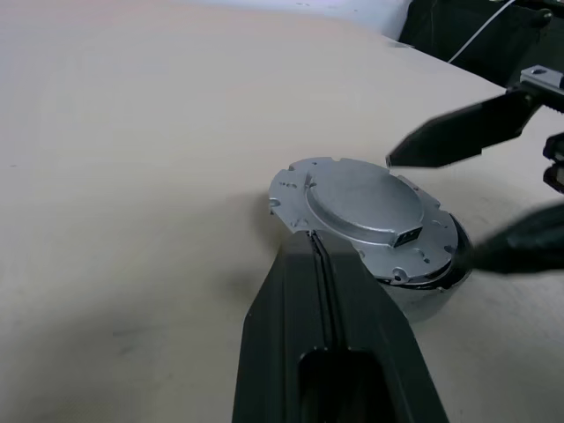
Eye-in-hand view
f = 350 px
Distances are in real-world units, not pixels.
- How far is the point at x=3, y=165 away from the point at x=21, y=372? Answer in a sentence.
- I get 115 mm.
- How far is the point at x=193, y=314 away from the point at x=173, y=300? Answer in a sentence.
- I get 10 mm.
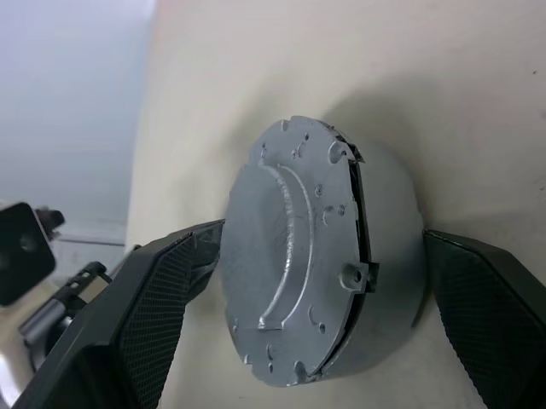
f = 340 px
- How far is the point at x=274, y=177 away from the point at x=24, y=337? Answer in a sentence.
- I get 131 mm.
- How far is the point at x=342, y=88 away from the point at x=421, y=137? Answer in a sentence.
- I get 47 mm.
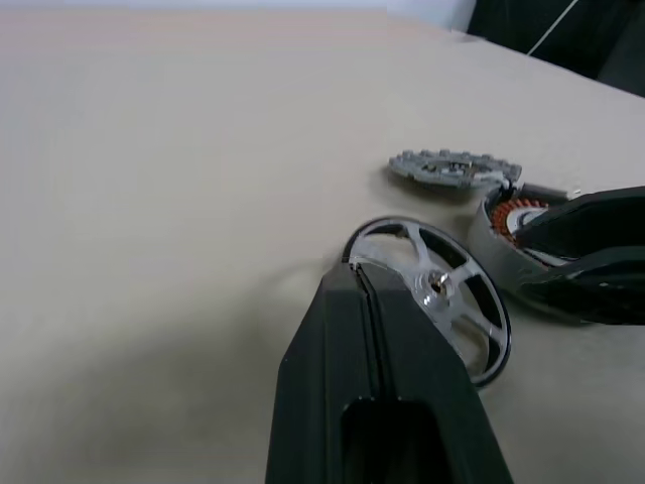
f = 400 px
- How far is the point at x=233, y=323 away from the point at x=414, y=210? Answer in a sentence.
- I get 133 mm.
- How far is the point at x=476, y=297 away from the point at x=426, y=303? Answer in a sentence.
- I get 33 mm.
